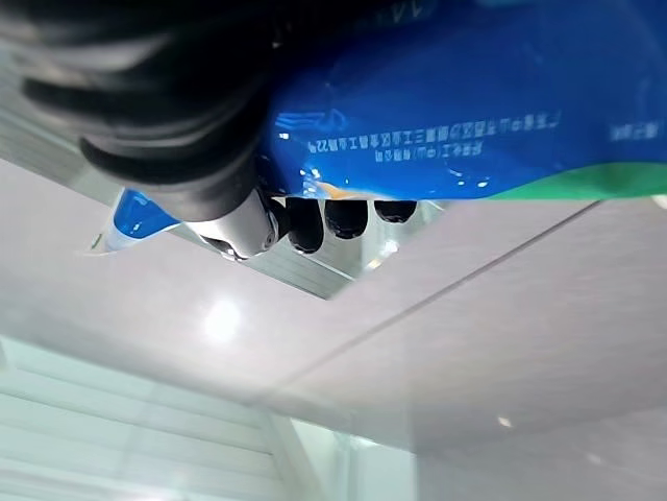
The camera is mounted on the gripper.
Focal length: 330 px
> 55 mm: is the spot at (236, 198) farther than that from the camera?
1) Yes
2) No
1
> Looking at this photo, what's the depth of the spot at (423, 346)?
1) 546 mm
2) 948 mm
2
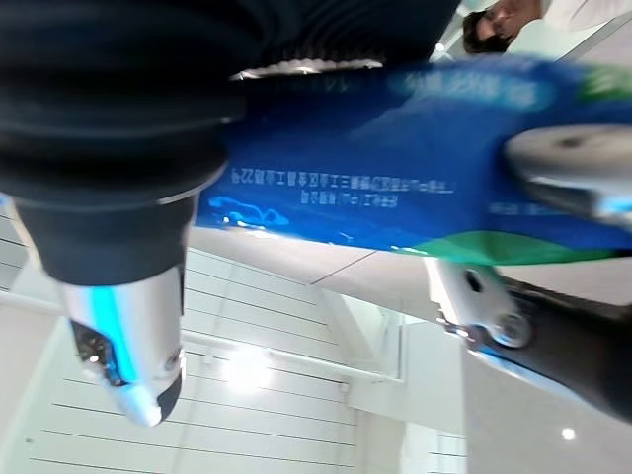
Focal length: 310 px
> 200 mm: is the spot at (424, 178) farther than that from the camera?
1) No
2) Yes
1
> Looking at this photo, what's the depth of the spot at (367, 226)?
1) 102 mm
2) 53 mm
1
